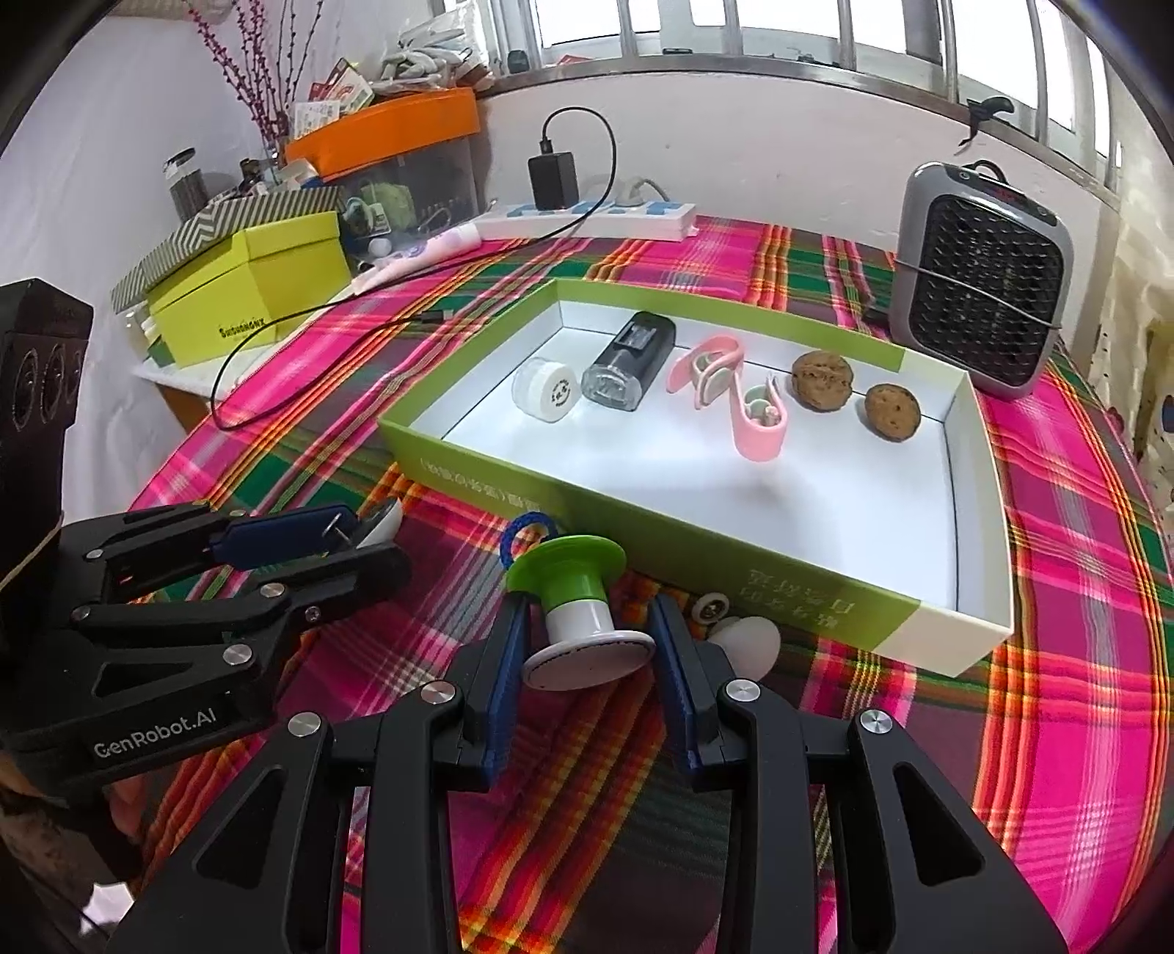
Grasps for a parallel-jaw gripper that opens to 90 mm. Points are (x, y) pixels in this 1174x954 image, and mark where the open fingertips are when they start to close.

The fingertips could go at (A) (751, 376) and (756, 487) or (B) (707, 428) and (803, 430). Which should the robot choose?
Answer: B

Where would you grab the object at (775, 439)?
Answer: [[712, 417], [796, 428]]

